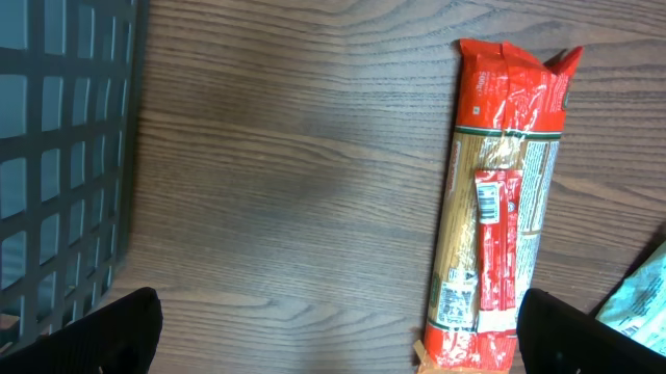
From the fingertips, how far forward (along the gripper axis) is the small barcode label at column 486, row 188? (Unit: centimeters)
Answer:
16.0 centimetres ahead.
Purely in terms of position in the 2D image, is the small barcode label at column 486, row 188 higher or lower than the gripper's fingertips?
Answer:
In the 2D image, the small barcode label at column 486, row 188 appears higher than the gripper's fingertips.
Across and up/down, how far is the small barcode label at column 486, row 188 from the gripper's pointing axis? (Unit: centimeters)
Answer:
Shift 11.6 centimetres right and 4.1 centimetres down.
